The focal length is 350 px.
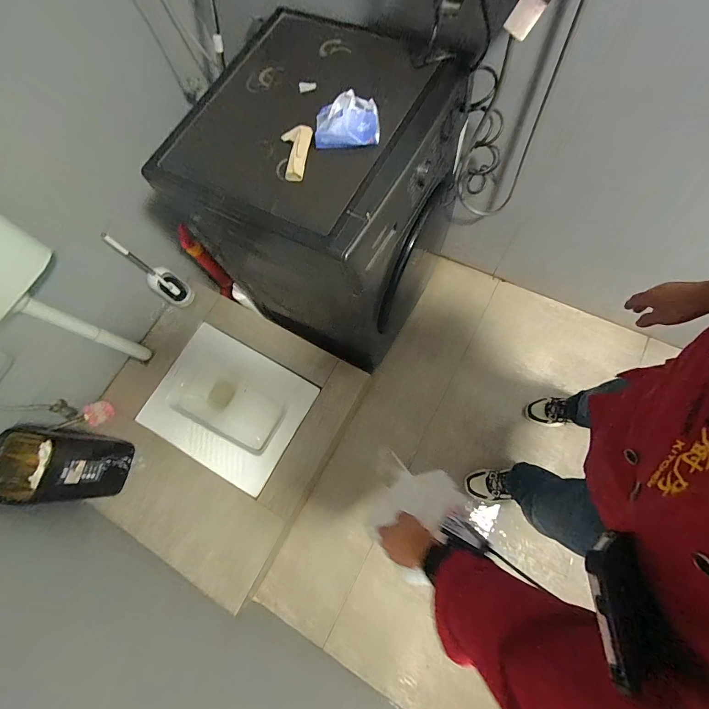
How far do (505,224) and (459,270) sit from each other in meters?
0.30

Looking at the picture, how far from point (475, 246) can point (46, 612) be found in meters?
1.84

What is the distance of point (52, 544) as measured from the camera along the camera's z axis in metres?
1.06

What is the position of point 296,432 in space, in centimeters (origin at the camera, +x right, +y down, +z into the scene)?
(-21.5, 29.2, 129.6)

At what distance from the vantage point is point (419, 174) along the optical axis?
761 mm

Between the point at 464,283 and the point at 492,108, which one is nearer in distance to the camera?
the point at 492,108

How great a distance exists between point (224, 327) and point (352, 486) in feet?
2.66

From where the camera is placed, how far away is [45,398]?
47.58 inches

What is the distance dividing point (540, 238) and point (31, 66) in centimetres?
168.6

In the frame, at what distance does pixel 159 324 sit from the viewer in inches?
58.58

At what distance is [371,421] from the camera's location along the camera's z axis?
4.366 ft

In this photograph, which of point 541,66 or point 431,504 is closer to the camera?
point 541,66

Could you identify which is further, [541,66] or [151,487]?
[151,487]

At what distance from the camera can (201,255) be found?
1.30 m

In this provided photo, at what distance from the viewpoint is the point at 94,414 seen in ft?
4.40

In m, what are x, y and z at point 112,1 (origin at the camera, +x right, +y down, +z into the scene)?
(-0.643, -0.937, 0.921)

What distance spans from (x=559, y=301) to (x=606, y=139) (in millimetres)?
658

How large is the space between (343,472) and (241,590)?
49.5 centimetres

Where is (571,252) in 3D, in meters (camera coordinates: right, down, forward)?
(0.824, -0.387, 1.318)

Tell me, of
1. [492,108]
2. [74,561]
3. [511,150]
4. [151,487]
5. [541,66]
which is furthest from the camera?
[151,487]

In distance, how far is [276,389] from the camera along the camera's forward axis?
1343 millimetres

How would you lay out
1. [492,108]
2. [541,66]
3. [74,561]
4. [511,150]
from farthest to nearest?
[74,561]
[511,150]
[492,108]
[541,66]

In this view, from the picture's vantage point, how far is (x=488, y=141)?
3.063 ft
